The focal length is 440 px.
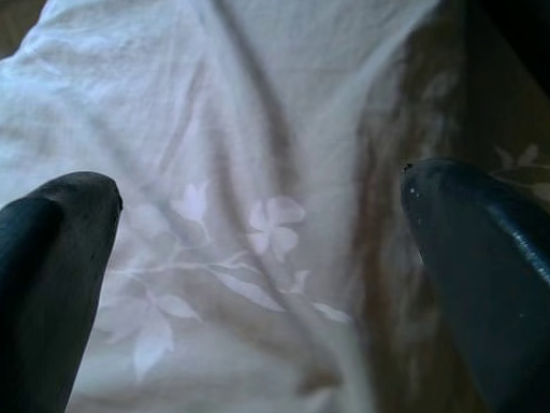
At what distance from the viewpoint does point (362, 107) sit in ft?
0.789

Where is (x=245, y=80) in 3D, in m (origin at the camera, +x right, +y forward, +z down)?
(-0.019, 0.267, -0.078)

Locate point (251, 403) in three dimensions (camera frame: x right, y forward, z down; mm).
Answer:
(-10, 172, 80)

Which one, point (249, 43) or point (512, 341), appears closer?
point (512, 341)

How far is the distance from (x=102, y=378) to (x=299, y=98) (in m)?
0.178

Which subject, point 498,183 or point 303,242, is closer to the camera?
point 498,183

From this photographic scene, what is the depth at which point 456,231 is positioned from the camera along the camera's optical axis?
81 mm

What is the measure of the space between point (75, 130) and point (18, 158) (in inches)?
1.57

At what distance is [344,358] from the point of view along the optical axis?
0.567 ft

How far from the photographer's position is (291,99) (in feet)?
0.827

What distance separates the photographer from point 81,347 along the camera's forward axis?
0.269 ft

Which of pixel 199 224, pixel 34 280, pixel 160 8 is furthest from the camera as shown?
pixel 160 8

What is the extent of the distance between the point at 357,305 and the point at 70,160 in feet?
0.640

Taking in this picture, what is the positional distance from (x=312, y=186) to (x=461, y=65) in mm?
155

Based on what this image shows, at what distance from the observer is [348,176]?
21.5 centimetres

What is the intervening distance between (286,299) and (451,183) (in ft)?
0.387

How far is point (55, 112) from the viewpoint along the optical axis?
0.957ft

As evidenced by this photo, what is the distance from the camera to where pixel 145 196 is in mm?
237

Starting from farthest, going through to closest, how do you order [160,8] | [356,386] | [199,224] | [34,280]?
[160,8] → [199,224] → [356,386] → [34,280]

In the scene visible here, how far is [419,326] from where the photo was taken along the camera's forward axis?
0.614 feet

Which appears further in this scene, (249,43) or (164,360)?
(249,43)

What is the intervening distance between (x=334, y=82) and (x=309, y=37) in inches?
1.79

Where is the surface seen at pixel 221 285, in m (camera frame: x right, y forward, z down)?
(-0.025, 0.199, 0.037)
